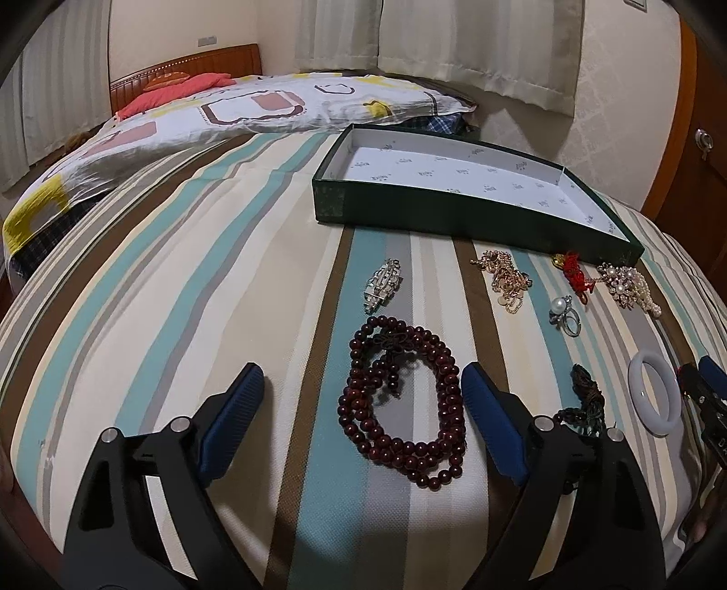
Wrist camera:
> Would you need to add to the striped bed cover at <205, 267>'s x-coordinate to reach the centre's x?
yes
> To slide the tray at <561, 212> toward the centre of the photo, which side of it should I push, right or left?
right
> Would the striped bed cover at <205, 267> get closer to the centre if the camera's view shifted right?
no
